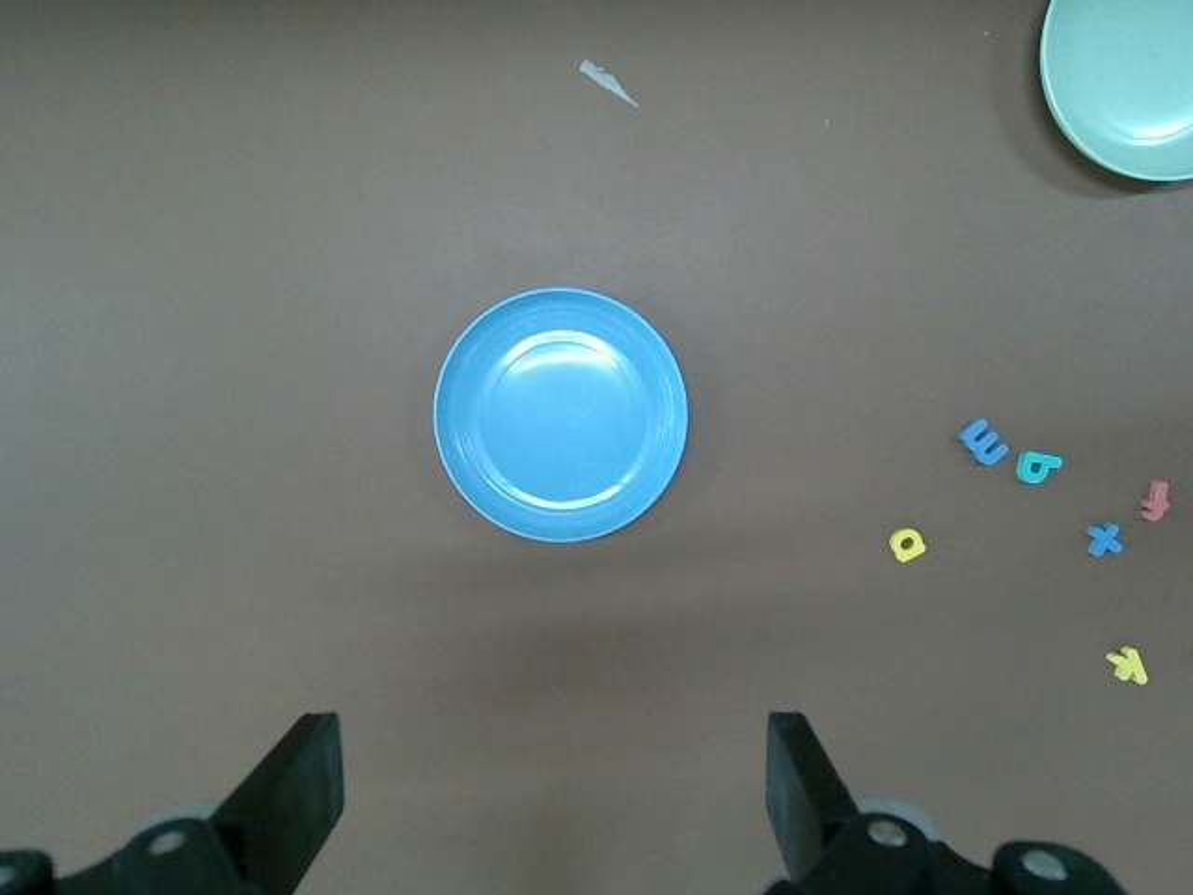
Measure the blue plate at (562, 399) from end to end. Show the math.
Actual size ≈ 19.8 cm
Endpoints: (472, 325), (651, 505)
Size in the image = √((651 - 472)² + (505 - 325)²) = 254 px
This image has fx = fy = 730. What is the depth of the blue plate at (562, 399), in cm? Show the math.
Distance = focal length × actual size / size in the image = 730 × 19.8 / 254 = 56.9 cm
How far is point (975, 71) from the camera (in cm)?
55.9
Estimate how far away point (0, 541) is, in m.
0.601
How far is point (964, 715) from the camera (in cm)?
60.9
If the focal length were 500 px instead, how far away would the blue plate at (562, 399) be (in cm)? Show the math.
Distance = focal length × actual size / size in the image = 500 × 19.8 / 254 = 39.0 cm
